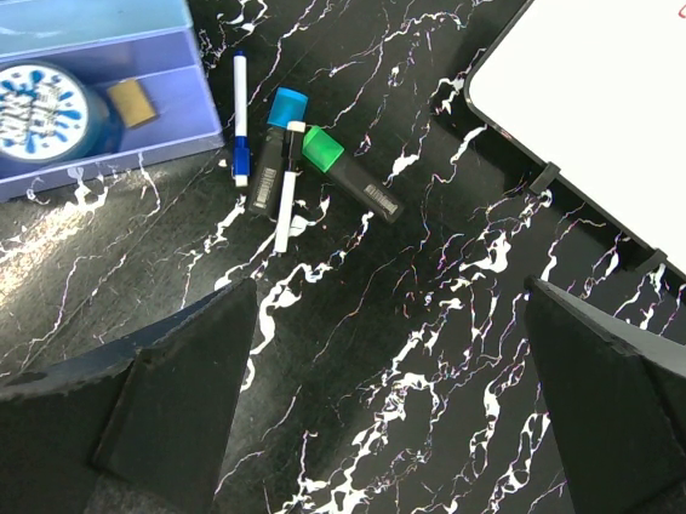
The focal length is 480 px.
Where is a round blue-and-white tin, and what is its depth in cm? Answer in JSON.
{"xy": [43, 114], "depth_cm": 28.7}
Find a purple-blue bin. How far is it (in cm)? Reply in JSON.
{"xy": [182, 78], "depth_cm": 37.9}
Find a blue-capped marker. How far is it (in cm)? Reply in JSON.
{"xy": [281, 138], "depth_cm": 39.0}
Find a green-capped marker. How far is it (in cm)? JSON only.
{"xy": [344, 169], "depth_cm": 40.3}
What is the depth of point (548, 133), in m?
0.418
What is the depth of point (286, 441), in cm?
39.9
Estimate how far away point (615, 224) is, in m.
0.456
